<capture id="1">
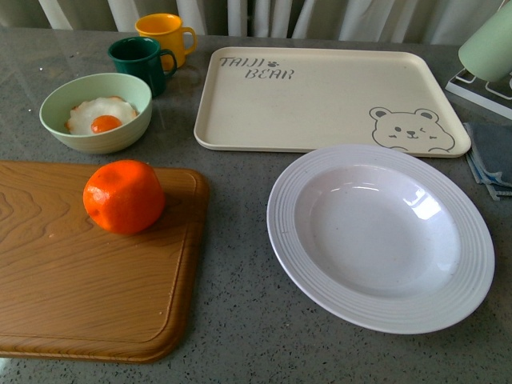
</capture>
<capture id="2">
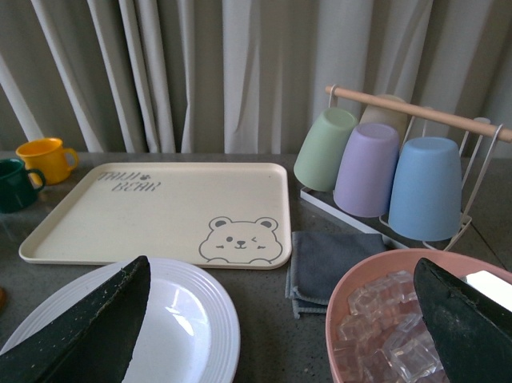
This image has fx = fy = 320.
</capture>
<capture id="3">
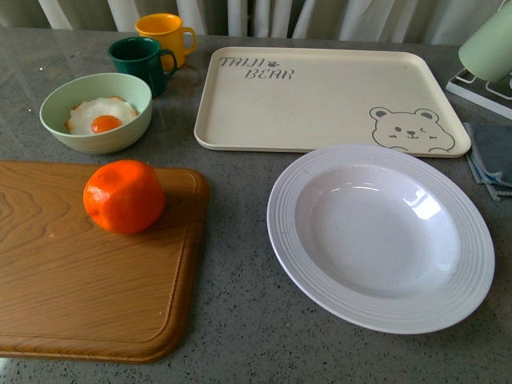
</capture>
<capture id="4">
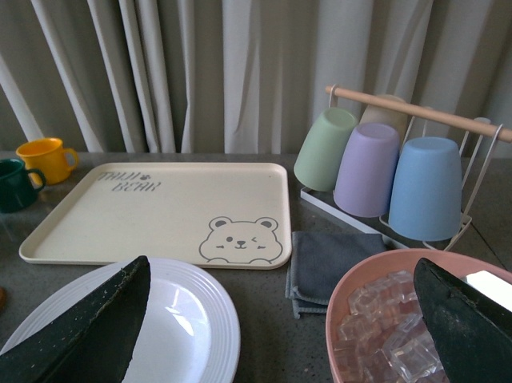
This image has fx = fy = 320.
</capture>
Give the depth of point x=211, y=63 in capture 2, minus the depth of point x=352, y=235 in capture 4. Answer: 6 inches.
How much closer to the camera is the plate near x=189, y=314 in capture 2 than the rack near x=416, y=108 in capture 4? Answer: 3 inches.
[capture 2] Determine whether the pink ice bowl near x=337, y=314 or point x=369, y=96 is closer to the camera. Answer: The pink ice bowl near x=337, y=314.
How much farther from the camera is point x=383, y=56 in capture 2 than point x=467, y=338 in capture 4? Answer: 19 inches.
